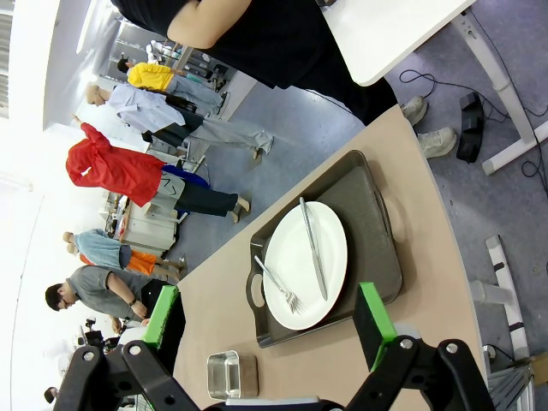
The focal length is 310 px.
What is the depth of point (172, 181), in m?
2.539
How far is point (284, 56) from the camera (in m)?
0.838
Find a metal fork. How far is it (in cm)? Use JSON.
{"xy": [292, 300], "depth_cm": 61.6}
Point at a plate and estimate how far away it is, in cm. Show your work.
Position in the image: (288, 259)
Endpoints: (299, 329), (311, 202)
Span in the image = √((311 − 299)² + (329 − 202)²) = 128 px
True span ≈ 25.3 cm
Depth = focal length × true span ÷ span in the image = 310 × 25.3 ÷ 128 = 61.3 cm
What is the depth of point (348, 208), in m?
0.568
